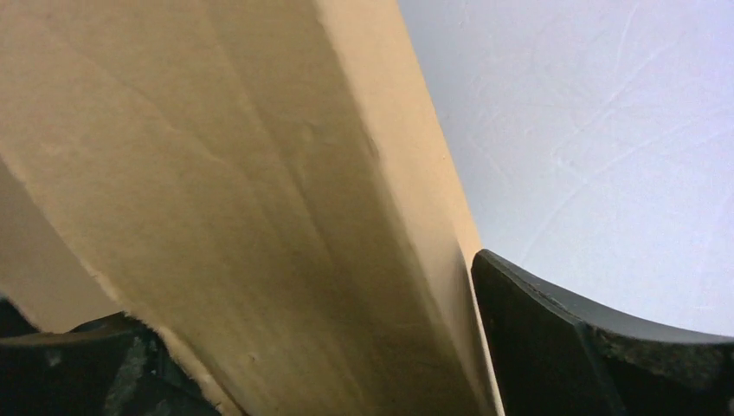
> What left-right shift would put the TCP in line with the cardboard @ (225,156)? Tell me briefly.
Measured left/right from the fingertips, the cardboard @ (225,156) sits 2.5 cm left.
